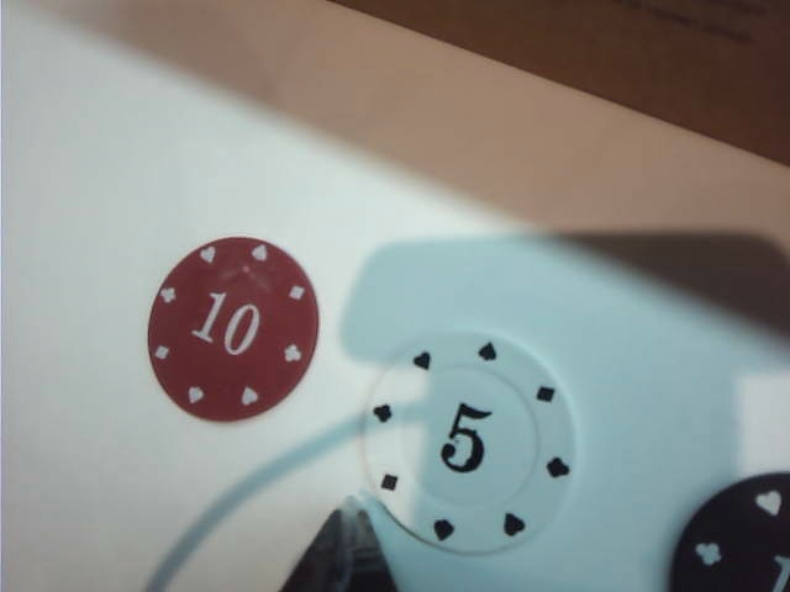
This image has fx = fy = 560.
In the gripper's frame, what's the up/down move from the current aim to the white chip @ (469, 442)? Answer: up by 4 millimeters
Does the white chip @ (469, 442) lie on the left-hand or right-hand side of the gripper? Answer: right
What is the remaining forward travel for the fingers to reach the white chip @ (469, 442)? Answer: about 12 millimeters
